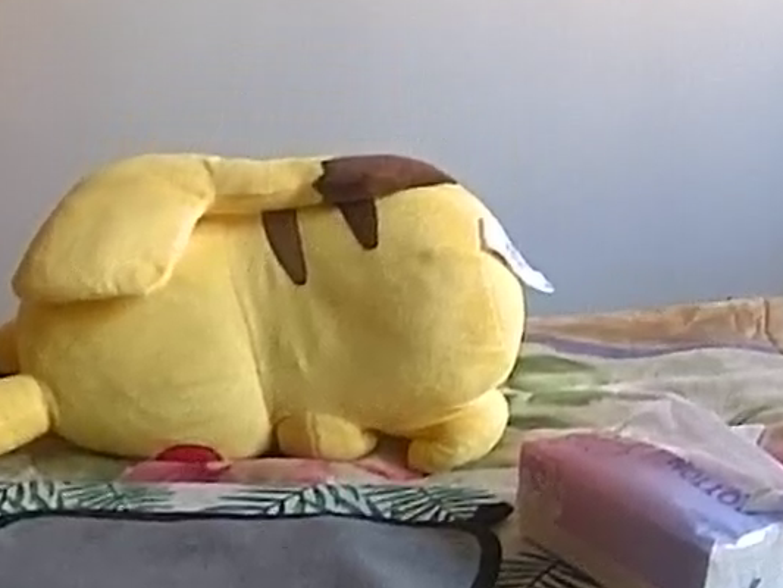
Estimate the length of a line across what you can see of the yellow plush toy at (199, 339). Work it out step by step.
Physical span ≈ 21.5 cm
Edges: (196, 157), (202, 445)
Span in pixels = √((202 - 196)² + (445 - 157)²) = 288 px
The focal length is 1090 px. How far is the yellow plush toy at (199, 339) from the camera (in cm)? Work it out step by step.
Depth = focal length × physical span / span in pixels = 1090 × 21.5 / 288 = 81.4 cm
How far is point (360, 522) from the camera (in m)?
0.603
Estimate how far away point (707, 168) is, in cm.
167.1
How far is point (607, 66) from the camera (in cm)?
164.0
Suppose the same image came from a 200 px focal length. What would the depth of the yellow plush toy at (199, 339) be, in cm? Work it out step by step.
Depth = focal length × physical span / span in pixels = 200 × 21.5 / 288 = 14.9 cm
